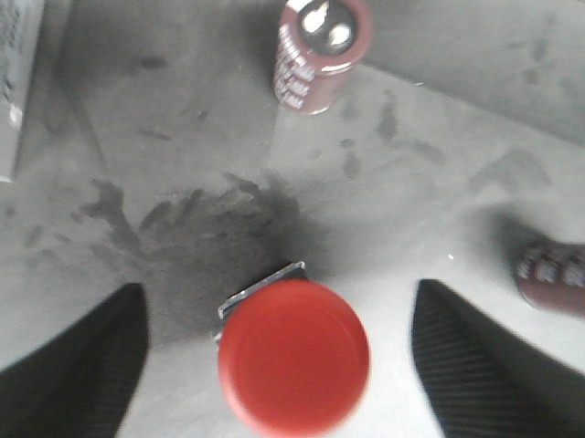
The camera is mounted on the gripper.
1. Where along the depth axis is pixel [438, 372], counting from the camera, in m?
Approximately 0.103 m.
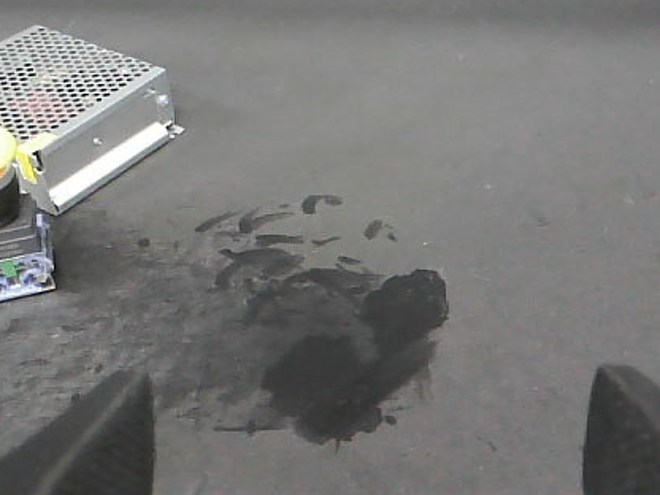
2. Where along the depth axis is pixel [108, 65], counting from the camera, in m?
Approximately 0.461 m.
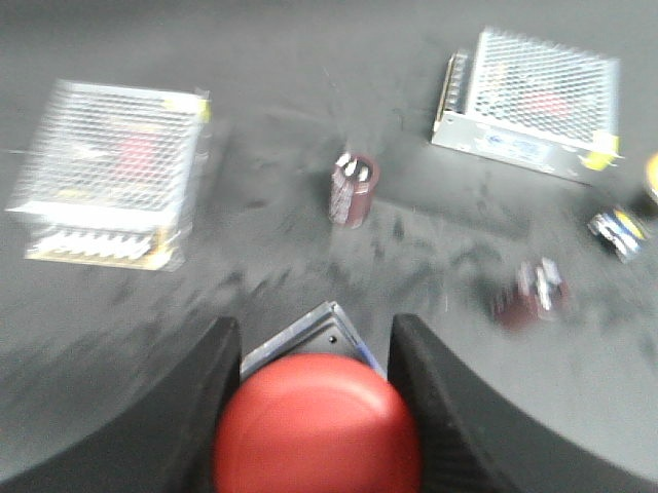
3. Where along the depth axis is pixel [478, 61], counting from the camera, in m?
Approximately 0.406 m.
